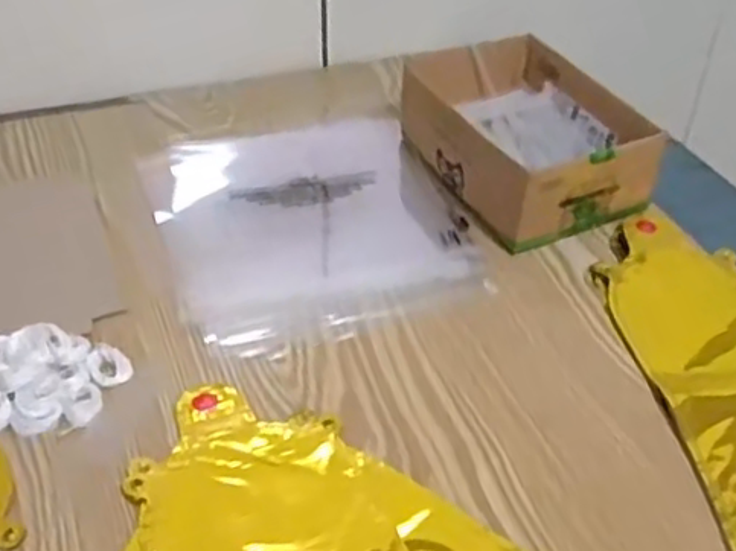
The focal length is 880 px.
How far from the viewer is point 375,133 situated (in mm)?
728

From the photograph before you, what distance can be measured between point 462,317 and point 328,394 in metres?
0.111

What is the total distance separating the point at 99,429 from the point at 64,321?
0.101 metres

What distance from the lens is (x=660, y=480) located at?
0.482 meters

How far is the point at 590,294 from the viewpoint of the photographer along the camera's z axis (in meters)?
0.599

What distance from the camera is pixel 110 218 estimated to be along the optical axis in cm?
65.9

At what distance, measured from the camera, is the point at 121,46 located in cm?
78.7

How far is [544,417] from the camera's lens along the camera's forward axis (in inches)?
20.35

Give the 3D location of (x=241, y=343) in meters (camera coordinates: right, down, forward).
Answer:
(-0.080, 0.043, 0.557)

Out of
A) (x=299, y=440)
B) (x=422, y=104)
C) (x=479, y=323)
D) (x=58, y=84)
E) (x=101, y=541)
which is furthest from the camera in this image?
(x=58, y=84)

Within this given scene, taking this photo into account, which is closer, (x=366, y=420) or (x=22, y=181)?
(x=366, y=420)

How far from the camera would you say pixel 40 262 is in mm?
618

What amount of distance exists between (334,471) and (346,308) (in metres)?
0.139

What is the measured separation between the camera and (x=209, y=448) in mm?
489

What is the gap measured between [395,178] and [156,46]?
0.882ft

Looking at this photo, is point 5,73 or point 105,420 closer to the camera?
point 105,420

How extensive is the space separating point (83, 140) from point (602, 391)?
0.476 meters

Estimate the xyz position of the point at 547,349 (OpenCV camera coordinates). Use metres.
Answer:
(0.115, 0.047, 0.562)

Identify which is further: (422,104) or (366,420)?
(422,104)

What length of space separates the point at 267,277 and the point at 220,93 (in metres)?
0.286

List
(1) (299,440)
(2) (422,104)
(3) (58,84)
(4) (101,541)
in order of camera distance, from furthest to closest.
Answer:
(3) (58,84), (2) (422,104), (1) (299,440), (4) (101,541)

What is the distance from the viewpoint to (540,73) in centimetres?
73.8

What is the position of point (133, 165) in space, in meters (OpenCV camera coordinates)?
(-0.188, -0.088, 0.710)
